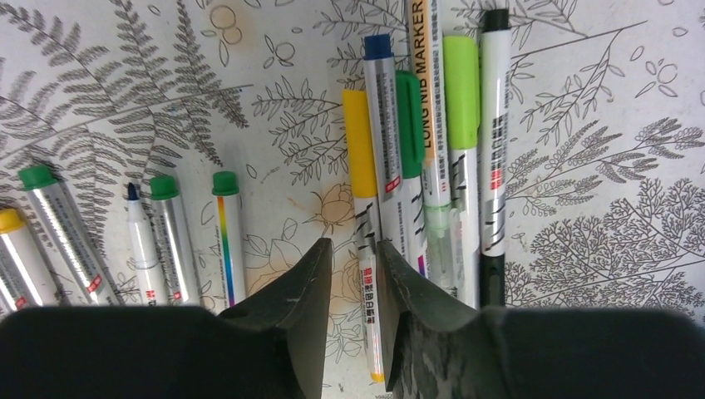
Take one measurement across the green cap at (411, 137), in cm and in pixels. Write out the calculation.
True size ≈ 3.9 cm
Opposite edges: (406, 72), (414, 176)
Size in the image = √((414 - 406)² + (176 - 72)²) = 104 px
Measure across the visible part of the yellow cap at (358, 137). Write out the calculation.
True size ≈ 4.1 cm
Opposite edges: (354, 90), (364, 197)
Size in the image = √((364 - 354)² + (197 - 90)²) = 107 px
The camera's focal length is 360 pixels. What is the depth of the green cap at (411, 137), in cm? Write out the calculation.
Distance = focal length · true size / size in the image = 360 · 3.9 / 104 = 13.5 cm
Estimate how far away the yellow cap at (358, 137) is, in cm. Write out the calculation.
Distance = focal length · true size / size in the image = 360 · 4.1 / 107 = 13.8 cm
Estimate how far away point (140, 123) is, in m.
0.138
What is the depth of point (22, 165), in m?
0.139
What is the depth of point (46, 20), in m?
0.124
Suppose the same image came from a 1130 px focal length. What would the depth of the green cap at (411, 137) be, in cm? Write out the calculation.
Distance = focal length · true size / size in the image = 1130 · 3.9 / 104 = 42.4 cm
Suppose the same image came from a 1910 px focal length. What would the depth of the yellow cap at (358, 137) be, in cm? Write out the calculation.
Distance = focal length · true size / size in the image = 1910 · 4.1 / 107 = 73.2 cm
